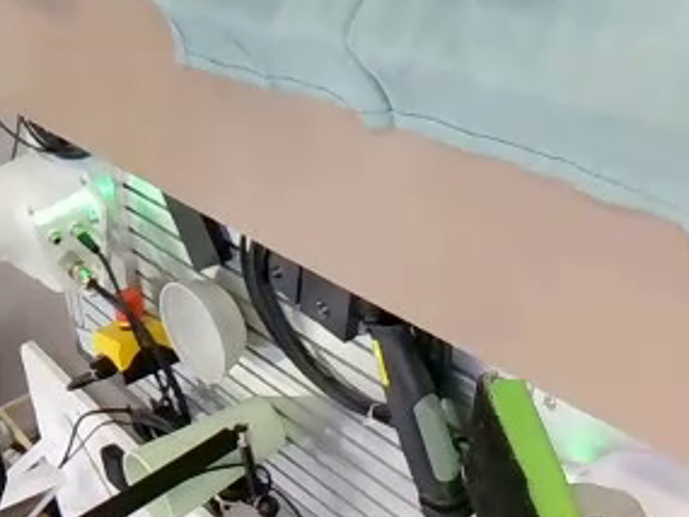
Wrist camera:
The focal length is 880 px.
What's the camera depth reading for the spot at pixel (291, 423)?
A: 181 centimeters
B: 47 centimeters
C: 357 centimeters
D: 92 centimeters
D: 92 centimeters
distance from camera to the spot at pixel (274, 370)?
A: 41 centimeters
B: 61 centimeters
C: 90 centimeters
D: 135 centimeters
C: 90 centimeters
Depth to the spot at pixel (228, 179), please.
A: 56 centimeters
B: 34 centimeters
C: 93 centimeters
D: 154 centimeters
A: 56 centimeters
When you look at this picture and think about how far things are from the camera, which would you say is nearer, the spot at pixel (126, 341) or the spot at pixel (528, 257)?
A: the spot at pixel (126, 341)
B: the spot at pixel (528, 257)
B: the spot at pixel (528, 257)
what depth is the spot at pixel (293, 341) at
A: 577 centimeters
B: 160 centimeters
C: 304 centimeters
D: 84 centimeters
D: 84 centimeters
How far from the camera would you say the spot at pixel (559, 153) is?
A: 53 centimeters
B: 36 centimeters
B: 36 centimeters
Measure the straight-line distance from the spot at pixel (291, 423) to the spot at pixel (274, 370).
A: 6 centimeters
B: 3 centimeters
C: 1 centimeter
A: 6 centimeters
